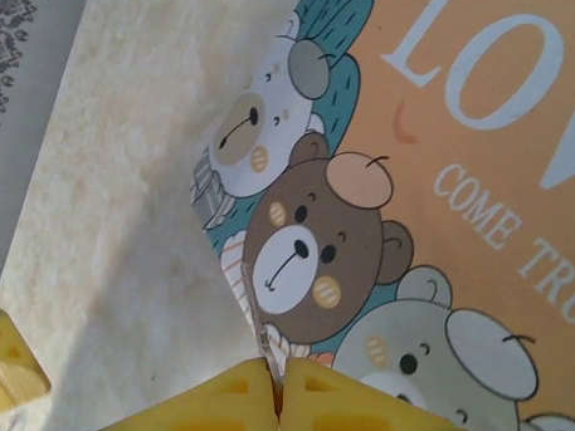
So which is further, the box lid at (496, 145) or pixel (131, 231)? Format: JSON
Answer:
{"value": "pixel (131, 231)"}
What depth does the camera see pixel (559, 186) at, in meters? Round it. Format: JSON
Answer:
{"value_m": 0.09}
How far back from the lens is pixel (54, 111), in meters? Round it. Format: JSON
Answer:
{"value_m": 0.57}
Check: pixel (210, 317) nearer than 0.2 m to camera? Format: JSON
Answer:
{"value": false}
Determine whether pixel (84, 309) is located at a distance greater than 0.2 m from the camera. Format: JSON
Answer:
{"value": true}
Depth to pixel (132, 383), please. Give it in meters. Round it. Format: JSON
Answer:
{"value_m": 0.32}
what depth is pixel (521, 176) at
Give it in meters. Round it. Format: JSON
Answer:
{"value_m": 0.10}
